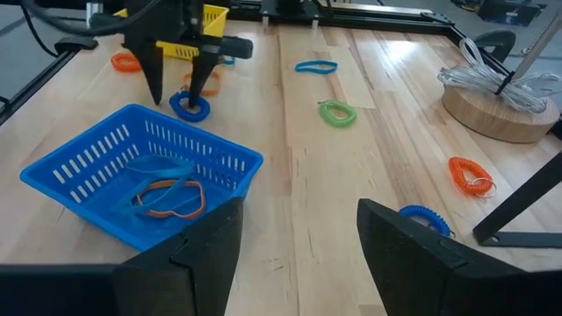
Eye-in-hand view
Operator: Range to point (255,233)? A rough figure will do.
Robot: About 26 cm
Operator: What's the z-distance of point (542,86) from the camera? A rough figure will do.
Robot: About 36 cm
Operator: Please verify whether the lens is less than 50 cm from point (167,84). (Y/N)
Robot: Y
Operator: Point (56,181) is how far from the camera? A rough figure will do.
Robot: About 23 cm
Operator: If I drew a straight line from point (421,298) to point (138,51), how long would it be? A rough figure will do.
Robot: About 36 cm
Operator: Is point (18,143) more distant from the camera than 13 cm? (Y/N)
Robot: Y
